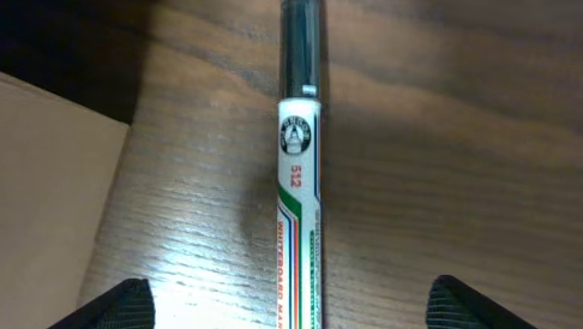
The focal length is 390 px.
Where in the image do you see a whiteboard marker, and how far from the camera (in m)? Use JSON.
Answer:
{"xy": [299, 190], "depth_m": 0.130}

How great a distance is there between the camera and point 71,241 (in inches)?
5.04

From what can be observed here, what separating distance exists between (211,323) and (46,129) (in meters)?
0.09

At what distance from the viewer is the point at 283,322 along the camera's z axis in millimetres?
128

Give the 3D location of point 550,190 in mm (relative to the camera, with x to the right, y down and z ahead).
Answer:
(95, 10, 144)

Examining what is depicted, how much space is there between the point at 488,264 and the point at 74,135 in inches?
5.75

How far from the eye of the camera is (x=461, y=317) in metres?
0.08

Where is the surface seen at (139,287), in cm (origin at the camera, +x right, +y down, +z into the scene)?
(-3.5, 2.8, 8.8)

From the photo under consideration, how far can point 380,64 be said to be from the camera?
14.8cm

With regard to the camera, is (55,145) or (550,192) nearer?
(55,145)

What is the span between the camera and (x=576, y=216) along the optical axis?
0.469ft

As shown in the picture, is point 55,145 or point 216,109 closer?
point 55,145

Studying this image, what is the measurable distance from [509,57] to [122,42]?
0.15 meters

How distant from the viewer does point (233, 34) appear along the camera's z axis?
149 mm

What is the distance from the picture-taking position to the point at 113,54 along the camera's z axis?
150 mm

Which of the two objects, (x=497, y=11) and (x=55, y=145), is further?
(x=497, y=11)

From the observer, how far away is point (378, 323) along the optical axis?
0.465ft

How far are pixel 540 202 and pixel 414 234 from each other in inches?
1.89
